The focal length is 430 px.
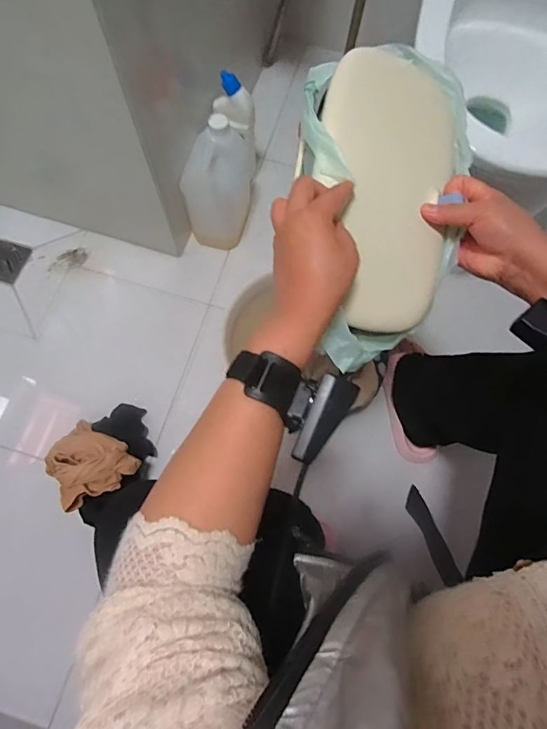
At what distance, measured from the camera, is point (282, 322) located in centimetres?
30.8

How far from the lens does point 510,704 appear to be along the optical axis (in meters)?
0.175

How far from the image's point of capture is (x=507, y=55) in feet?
2.516

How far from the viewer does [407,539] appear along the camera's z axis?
0.805 metres

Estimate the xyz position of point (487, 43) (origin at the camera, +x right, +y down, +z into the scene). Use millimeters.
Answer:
(388, -584, 773)

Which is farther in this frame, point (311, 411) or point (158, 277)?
point (158, 277)

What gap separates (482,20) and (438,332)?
566 millimetres

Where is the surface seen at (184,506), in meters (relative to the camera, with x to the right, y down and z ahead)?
(-0.054, 0.086, 0.257)

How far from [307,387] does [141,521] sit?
0.146 m

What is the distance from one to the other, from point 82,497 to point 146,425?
178 millimetres

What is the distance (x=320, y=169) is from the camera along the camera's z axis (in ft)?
1.232

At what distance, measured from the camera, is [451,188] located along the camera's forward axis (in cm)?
40.9

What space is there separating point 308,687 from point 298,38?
1.284 meters

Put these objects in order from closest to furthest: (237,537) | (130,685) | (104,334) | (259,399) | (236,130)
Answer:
1. (130,685)
2. (237,537)
3. (259,399)
4. (236,130)
5. (104,334)

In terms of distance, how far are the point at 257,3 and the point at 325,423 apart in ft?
3.673

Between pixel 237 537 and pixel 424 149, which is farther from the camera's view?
pixel 424 149

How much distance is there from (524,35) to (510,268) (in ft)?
2.110

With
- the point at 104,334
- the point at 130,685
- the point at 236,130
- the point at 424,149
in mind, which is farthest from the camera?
the point at 104,334

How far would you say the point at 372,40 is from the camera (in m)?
1.117

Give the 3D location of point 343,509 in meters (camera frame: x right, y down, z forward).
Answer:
(0.136, 0.281, 0.827)

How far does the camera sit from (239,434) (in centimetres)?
28.2

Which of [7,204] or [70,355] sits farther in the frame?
[7,204]

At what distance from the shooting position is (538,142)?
775 millimetres
